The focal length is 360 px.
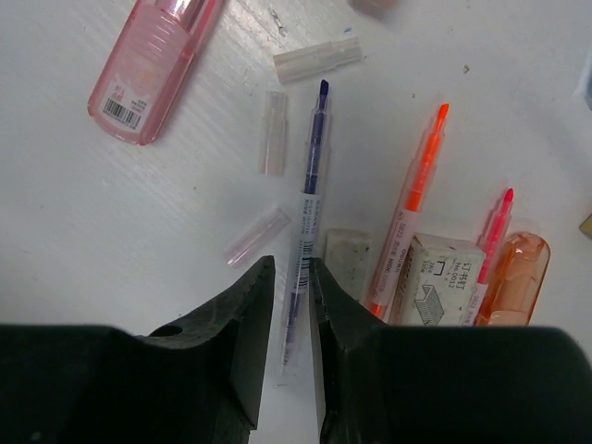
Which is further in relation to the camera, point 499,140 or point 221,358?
point 499,140

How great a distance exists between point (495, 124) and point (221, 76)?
115 millimetres

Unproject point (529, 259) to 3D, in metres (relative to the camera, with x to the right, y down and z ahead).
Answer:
(0.103, 0.018, 0.165)

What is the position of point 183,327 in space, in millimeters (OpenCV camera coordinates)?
(-26, 23, 77)

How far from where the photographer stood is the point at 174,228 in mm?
164

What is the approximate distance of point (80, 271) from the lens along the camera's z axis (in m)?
0.171

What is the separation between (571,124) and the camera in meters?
0.153

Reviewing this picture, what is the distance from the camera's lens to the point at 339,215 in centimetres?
16.5

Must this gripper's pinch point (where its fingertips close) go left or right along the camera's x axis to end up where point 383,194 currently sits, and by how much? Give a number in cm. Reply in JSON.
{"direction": "right", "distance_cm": 4.1}

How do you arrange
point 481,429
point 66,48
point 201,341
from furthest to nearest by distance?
point 66,48, point 201,341, point 481,429

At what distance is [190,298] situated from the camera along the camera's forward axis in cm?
17.7

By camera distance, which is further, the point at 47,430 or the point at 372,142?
the point at 372,142

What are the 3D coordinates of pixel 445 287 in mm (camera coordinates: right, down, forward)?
(63, 30, 162)

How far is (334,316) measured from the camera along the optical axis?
0.085m

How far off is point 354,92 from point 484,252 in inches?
3.54

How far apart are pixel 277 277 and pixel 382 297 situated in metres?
0.050

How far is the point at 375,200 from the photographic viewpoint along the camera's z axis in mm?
162

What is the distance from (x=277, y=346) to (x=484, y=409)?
169 millimetres

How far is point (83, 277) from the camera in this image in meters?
0.172

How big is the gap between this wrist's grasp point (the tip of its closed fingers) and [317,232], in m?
0.025

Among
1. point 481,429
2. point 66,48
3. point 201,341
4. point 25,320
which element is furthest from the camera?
point 25,320

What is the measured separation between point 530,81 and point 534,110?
0.012m

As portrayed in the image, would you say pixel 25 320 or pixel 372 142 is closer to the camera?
pixel 372 142

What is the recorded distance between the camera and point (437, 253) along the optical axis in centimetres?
15.7

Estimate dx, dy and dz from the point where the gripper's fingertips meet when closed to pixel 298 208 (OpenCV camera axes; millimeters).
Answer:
(3, -24, 14)

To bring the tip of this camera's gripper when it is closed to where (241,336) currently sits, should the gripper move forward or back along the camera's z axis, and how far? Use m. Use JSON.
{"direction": "back", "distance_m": 0.062}

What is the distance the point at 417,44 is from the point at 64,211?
16.6cm
